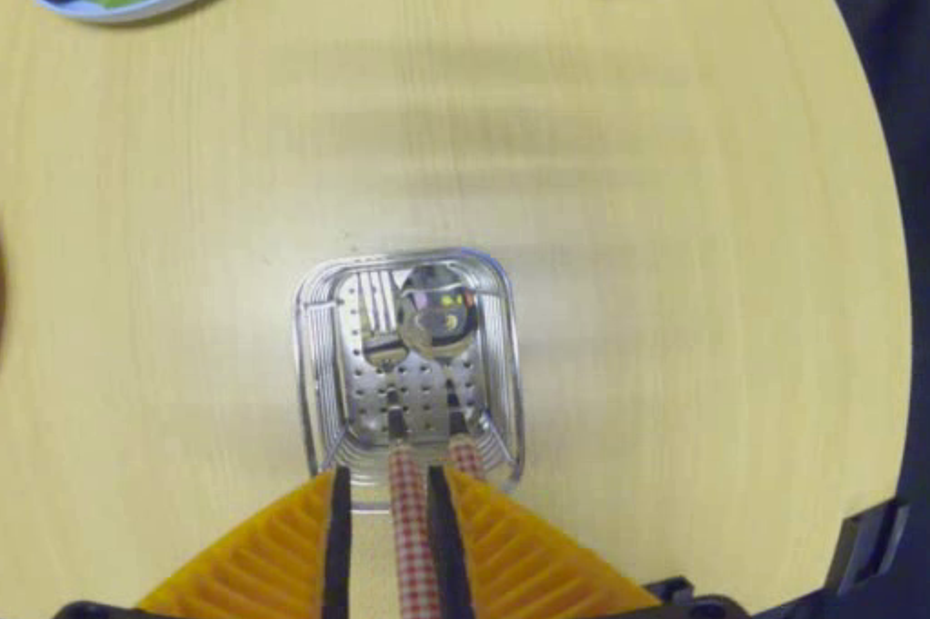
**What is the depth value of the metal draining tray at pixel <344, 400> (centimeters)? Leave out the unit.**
27.3

